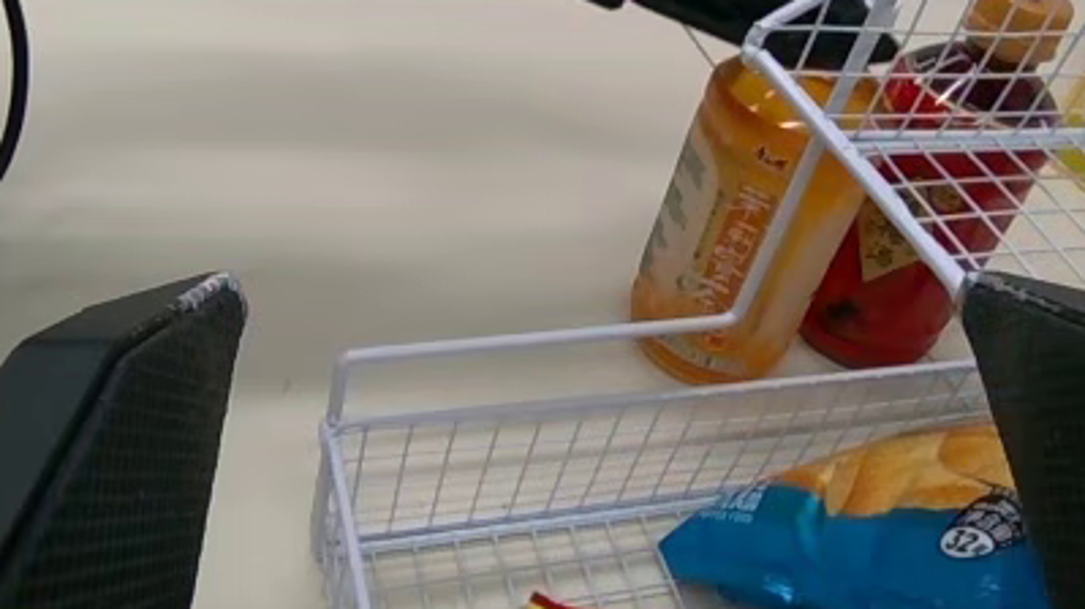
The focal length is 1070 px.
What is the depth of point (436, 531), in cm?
31.7
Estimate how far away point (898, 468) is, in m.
0.268
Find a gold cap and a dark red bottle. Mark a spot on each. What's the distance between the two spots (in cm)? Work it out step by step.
Gold cap: at (1015, 14), depth ≈ 34.8 cm
Dark red bottle: at (882, 305), depth ≈ 39.2 cm
Gap across the image ≈ 10.4 cm
Depth gap = 39.2 - 34.8 = 4.4 cm
Straight-line distance = √(gap across the image² + depth gap²) = √(10.4² + 4.4²) = 11.3 cm
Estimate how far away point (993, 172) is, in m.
0.342
